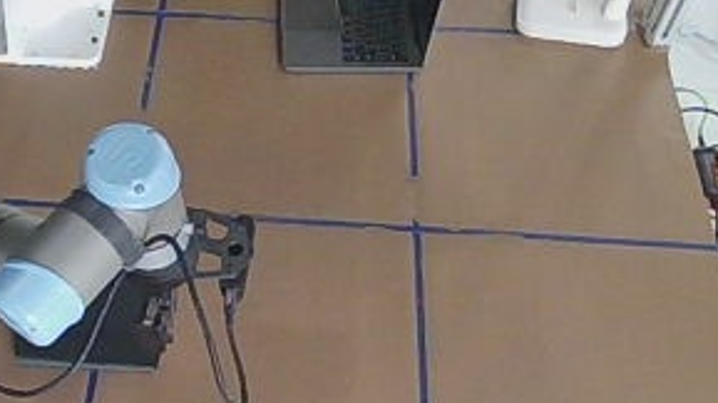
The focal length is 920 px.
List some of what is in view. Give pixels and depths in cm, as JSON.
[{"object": "grey open laptop", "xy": [359, 8], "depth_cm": 147.4}, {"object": "white desk lamp", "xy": [557, 11], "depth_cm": 145.4}]
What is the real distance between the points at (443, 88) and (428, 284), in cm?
36.1
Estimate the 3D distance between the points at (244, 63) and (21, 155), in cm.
36.9
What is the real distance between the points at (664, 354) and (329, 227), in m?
0.445
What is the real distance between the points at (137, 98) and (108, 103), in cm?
4.5
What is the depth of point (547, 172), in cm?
129.7
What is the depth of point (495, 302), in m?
1.174
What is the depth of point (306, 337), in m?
1.144
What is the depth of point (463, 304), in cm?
116.8
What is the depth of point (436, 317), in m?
1.161
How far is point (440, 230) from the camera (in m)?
1.235
